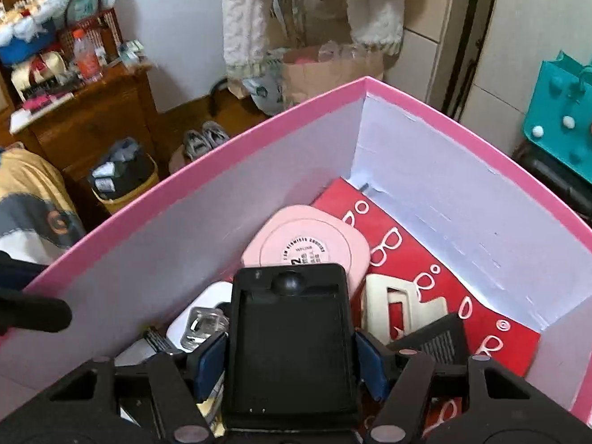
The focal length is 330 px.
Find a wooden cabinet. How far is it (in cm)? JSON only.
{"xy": [93, 119], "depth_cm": 82.1}
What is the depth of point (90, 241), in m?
0.13
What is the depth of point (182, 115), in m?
1.39
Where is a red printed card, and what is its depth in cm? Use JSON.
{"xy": [427, 275], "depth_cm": 22.0}
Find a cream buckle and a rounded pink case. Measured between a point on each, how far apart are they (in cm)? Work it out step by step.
Cream buckle: at (401, 307), depth ≈ 18.8 cm
Rounded pink case: at (307, 244), depth ≈ 21.0 cm
Offset across the image ≈ 6.6 cm
Depth offset = 21.0 - 18.8 = 2.2 cm
Total distance = √(offset across the image² + depth offset²) = √(6.6² + 2.2²) = 7.0 cm
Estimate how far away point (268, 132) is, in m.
0.17
